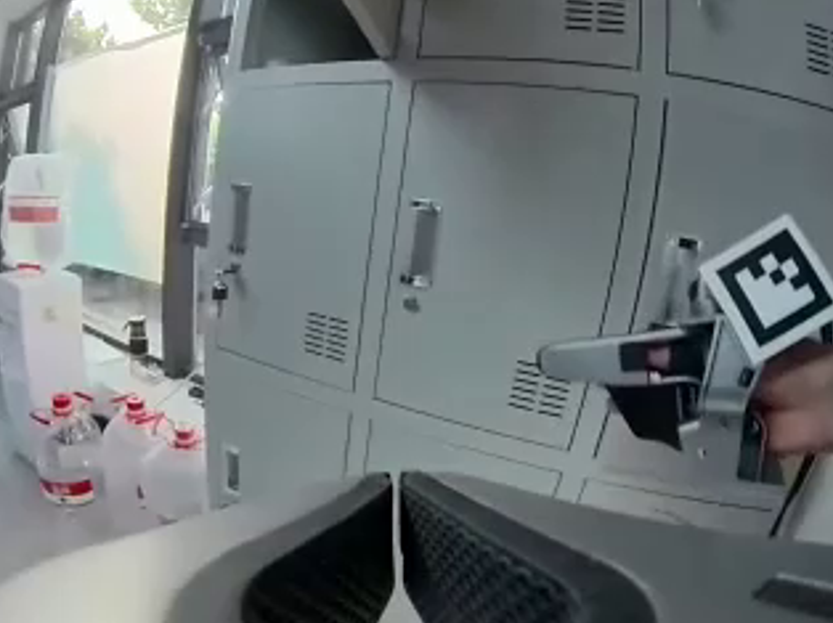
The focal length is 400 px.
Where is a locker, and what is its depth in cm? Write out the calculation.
Position in the image: (513, 200)
Endpoints: (396, 243), (612, 274)
Apparent span = √((612 - 396)² + (274 - 243)²) = 218 px
Real span ≈ 25.5 cm
Depth = focal length · real span / apparent span = 400 · 25.5 / 218 = 46.8 cm
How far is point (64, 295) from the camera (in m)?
1.339
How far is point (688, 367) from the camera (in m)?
0.209
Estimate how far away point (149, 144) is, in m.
1.734
